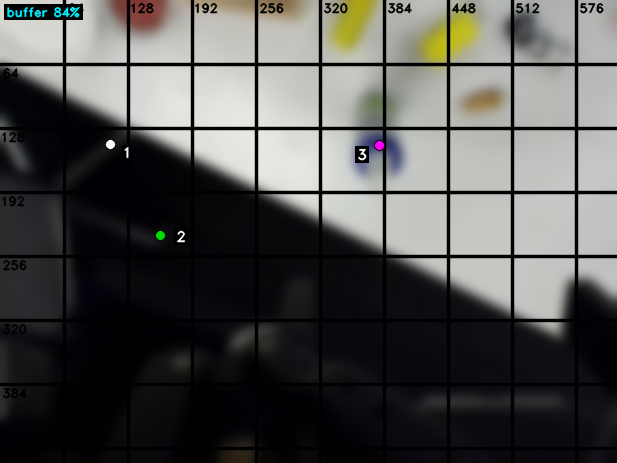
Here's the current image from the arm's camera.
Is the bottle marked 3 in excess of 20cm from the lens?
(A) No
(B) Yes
(B) Yes
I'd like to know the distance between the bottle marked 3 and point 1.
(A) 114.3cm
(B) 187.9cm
(A) 114.3cm
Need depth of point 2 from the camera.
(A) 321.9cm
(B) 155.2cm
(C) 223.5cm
(B) 155.2cm
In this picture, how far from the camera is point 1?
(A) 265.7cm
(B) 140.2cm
(B) 140.2cm
